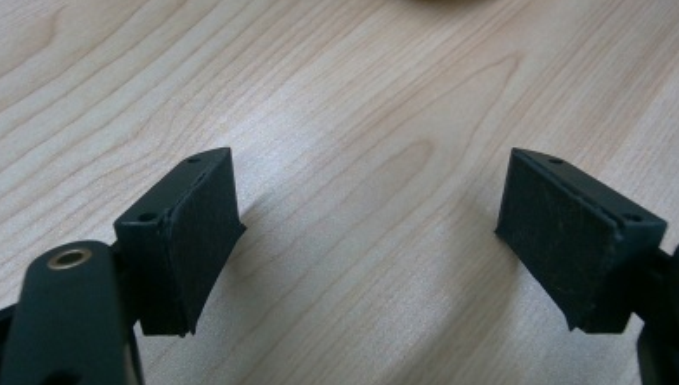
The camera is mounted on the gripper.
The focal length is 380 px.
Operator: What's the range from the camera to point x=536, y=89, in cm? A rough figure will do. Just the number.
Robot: 13
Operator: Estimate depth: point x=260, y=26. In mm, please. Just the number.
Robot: 139
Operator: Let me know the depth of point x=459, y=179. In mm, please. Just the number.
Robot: 116
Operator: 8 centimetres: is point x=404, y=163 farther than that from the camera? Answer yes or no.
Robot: Yes
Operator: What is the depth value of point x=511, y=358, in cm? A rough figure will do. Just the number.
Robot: 10
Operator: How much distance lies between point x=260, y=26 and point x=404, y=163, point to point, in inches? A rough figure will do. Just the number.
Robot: 3
